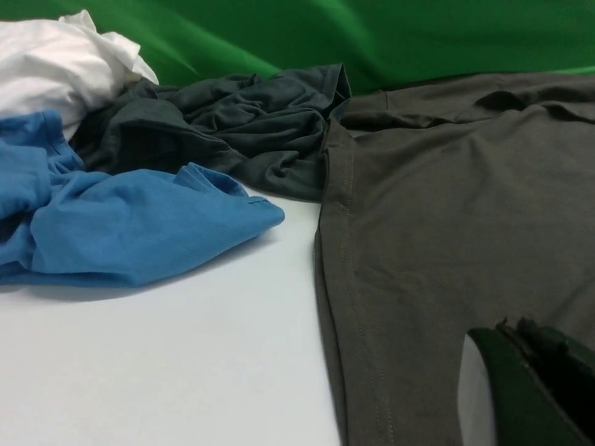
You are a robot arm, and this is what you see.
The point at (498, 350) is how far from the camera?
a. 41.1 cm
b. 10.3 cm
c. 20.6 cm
b. 10.3 cm
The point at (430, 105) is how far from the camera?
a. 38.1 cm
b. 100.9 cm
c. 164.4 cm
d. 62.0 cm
d. 62.0 cm
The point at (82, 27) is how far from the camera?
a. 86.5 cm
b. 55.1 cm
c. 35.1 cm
b. 55.1 cm
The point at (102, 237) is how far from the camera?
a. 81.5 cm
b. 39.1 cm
b. 39.1 cm
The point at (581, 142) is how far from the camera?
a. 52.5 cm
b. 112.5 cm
a. 52.5 cm
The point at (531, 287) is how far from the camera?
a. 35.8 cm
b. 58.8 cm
a. 35.8 cm
